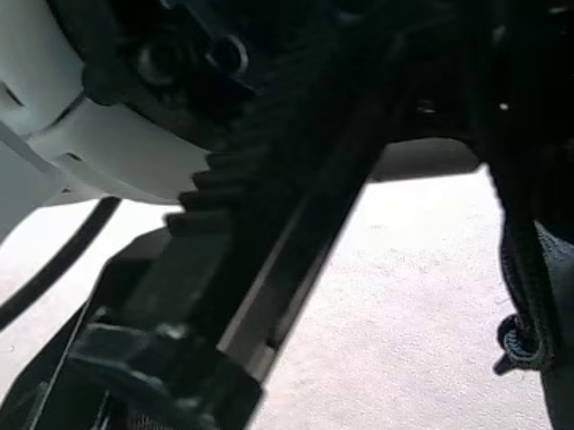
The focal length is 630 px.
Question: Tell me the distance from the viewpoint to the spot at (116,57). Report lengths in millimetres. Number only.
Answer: 80

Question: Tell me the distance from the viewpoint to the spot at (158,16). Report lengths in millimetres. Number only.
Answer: 77

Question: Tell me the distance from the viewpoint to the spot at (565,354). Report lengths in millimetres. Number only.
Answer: 78

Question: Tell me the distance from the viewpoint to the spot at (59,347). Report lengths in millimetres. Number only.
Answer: 76

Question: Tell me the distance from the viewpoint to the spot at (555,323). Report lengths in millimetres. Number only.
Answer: 78

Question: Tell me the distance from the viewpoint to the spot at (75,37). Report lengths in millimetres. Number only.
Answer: 83

